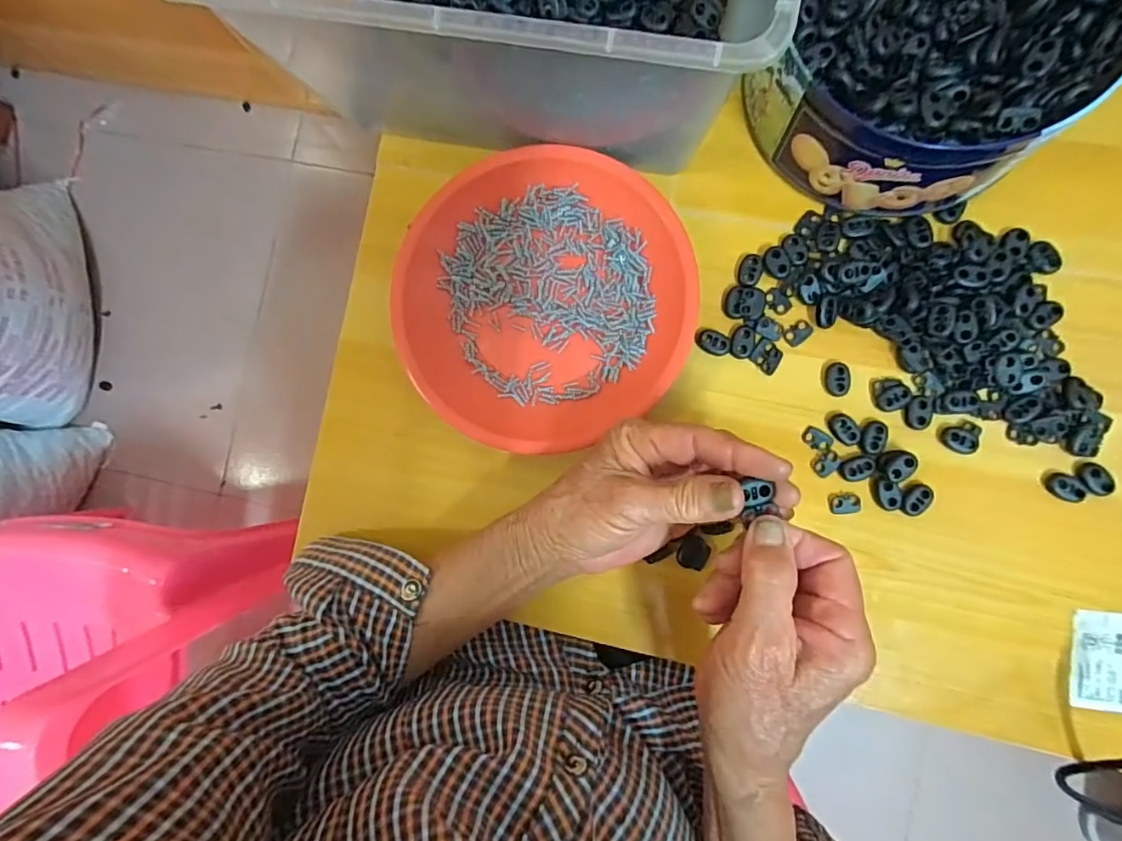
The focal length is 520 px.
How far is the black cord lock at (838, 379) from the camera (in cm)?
33.9
